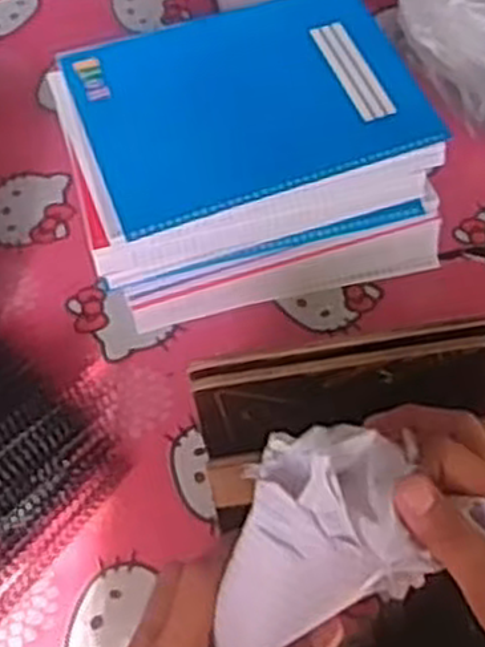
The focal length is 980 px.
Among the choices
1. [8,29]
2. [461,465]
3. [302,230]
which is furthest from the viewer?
[8,29]

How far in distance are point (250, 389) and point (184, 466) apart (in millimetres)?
121

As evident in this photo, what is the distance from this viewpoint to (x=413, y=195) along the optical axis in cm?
74.8

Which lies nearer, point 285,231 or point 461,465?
point 461,465

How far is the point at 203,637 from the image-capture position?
47.4 cm

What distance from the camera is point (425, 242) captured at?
791 mm

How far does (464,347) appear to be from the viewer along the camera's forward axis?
2.039 ft

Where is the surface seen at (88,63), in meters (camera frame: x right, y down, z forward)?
(-0.123, -0.210, 0.793)

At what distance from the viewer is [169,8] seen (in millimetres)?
1009

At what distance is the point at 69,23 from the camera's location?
101.1cm

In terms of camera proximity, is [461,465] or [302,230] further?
[302,230]

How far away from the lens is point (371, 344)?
63.0 centimetres

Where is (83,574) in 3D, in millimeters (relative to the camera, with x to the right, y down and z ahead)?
(-107, 171, 685)

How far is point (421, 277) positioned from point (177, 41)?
0.915ft

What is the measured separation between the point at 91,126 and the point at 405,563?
45.6cm

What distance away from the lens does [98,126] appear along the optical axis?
75.1 centimetres

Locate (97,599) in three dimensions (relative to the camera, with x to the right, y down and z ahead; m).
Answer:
(-0.096, 0.186, 0.676)

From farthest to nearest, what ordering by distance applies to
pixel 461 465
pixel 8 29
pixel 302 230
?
1. pixel 8 29
2. pixel 302 230
3. pixel 461 465

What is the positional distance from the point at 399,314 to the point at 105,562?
296mm

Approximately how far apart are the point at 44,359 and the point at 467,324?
1.099 feet

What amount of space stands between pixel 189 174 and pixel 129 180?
0.04 meters

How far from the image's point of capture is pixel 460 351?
621 millimetres
